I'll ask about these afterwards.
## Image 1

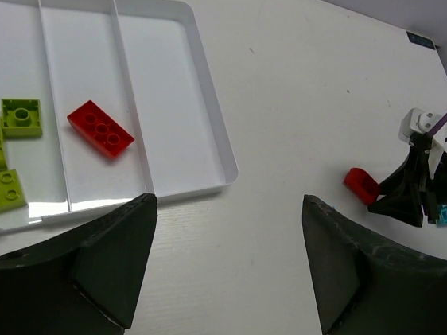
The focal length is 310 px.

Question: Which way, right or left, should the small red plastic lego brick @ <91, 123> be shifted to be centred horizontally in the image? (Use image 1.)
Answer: right

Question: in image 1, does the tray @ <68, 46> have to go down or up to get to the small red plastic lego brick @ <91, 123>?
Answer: down

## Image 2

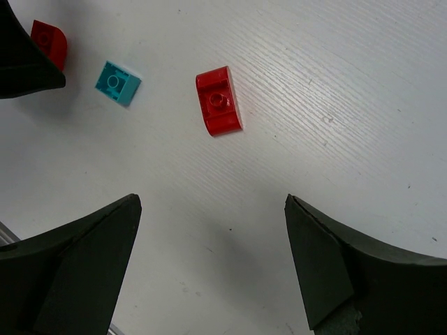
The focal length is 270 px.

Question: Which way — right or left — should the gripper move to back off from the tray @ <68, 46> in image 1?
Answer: right

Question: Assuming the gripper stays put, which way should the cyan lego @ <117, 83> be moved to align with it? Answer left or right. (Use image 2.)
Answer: right

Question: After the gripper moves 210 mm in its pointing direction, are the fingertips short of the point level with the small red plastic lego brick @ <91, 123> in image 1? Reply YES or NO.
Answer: NO

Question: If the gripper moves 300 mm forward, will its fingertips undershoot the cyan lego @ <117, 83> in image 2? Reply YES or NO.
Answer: NO

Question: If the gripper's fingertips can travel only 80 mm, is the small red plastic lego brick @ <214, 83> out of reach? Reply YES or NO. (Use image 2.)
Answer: YES

